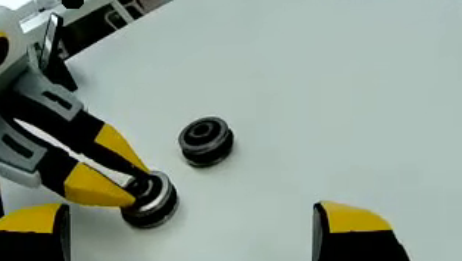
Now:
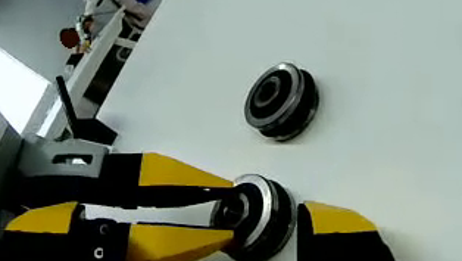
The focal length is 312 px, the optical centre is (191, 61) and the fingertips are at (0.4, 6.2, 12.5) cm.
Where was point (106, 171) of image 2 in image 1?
[75, 120]
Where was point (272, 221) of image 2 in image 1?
[158, 207]
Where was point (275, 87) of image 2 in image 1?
[207, 130]
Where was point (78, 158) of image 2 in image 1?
[61, 101]
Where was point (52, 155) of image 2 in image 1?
[43, 89]
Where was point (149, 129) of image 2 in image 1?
[108, 99]
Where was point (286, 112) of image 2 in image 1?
[204, 149]
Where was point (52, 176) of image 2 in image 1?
[37, 102]
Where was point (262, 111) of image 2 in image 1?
[191, 140]
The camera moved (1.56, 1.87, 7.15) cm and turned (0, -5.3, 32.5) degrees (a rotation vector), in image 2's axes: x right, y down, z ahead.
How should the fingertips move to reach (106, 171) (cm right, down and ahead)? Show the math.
Same point in image 1: (75, 120)
Lens distortion: noticeable, but triangulation still works here
Without the rotation = (75, 120) rotated by (0, 5.3, -32.5) degrees = (153, 163)
Disparity in x = 153 − 106 = 47 px
Pixels from centre = 153 − 191 = -38 px
Depth = (focal length × move right − pixels from centre × move ahead) / disparity = (312 × 1.56 − (-38) × 7.15) / 47 = (486.72 − (-271.7)) / 47 = 758.42 / 47 = 16.1 cm
Right of the camera ≈ -4.7 cm
Down from the camera ≈ 6.1 cm
Offset = (right, down, depth) − fingertips = (-4.7, 6.1, 16.1) − (0.4, 6.2, 12.5) = (-5.1, -0.1, 3.6) cm
Between the fingers? no
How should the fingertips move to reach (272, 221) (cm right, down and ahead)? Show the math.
Same point in image 1: (158, 207)
Lens distortion: too large to triangulate
Depth ≈ 11.9 cm
Right of the camera ≈ 3.5 cm
Down from the camera ≈ 6.9 cm
Offset = (right, down, depth) − fingertips = (3.5, 6.9, 11.9) − (0.4, 6.2, 12.5) = (3.1, 0.7, -0.6) cm
Between the fingers? maybe
